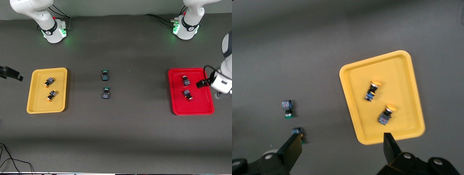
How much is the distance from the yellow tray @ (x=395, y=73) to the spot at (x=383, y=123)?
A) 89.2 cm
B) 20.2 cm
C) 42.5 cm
B
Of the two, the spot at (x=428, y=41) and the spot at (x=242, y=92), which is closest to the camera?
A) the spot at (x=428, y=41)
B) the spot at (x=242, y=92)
A
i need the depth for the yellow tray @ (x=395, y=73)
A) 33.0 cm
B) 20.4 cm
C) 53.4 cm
C
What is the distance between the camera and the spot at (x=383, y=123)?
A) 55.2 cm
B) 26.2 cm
A
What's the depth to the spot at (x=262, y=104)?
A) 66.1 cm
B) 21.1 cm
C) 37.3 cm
A
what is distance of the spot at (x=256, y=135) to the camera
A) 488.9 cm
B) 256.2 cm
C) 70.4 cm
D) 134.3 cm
C
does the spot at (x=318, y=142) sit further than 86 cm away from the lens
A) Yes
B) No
B
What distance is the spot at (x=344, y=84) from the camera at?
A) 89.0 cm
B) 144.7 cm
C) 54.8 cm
C
